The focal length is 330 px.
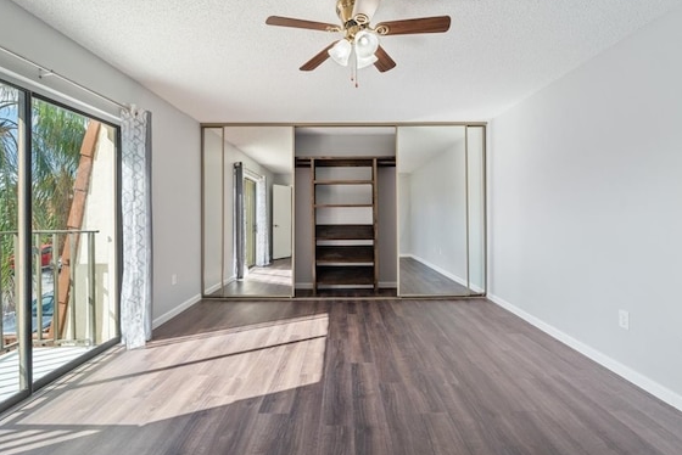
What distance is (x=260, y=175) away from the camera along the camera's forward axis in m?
5.16

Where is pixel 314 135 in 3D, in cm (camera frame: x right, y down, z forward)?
(-38, -134, 473)

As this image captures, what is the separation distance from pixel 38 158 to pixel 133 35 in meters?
1.08

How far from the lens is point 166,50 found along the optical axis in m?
2.40

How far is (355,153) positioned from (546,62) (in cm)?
266

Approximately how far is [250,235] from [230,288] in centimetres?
93

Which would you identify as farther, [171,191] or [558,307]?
[171,191]

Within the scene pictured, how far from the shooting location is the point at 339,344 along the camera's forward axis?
2.84m

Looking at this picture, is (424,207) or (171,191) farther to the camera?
(424,207)

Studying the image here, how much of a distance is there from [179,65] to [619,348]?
393 centimetres

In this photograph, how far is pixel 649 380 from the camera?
80.5 inches

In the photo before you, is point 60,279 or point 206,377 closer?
point 206,377

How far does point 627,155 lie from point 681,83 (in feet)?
1.60

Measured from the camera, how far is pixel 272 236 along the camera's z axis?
17.5ft

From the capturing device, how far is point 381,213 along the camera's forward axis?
4906 mm

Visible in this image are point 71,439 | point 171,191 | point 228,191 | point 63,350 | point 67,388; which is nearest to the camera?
point 71,439

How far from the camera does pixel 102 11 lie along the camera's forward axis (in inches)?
77.1

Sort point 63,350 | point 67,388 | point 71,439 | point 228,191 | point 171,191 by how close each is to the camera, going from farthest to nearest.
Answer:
1. point 228,191
2. point 171,191
3. point 63,350
4. point 67,388
5. point 71,439

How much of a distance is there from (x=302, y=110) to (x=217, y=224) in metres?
1.95

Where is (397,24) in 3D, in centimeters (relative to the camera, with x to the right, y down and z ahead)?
(31, -111, 175)

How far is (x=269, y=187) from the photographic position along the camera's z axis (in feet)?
17.2

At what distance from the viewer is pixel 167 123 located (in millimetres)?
3498

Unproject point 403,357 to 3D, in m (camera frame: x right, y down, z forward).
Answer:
(0.50, 1.02, 2.59)
